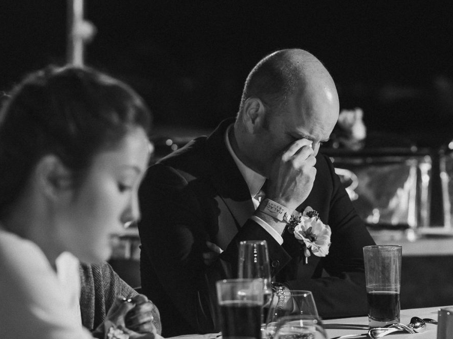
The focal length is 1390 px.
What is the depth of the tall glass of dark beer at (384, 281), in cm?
265.8
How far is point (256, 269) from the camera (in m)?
2.477
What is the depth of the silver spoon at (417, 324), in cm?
263.5
